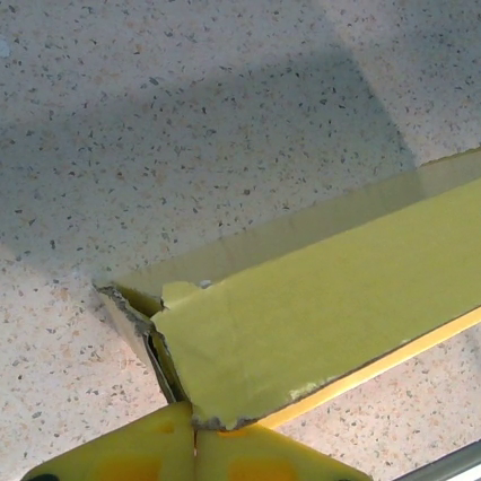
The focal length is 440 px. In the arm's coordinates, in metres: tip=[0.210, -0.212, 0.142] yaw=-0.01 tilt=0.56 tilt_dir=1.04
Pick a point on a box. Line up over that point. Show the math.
Box: pixel (348, 288)
Where the gripper would land: (118, 340)
Error right in the image ≈ 0.032 m
Error up in the image ≈ 0.030 m
Image right, in the arm's axes = (cos(yaw), sin(yaw)) = (cos(-0.01), sin(-0.01)) = (1.000, -0.010)
Image up, in the arm's axes = (-sin(yaw), cos(yaw)) = (0.010, 1.000)
Move = error right × image right + error up × image up = 0.032 × (1.000, -0.010) + 0.030 × (0.010, 1.000) = (0.032, 0.030) m
Goal = tip + move = (0.210, -0.212) + (0.032, 0.030) = (0.242, -0.182) m
Distance to move = √(0.032² + 0.030²) = 0.044 m
Lined up before the move (within 0.02 m)? 0.044 ≥ 0.02, so no
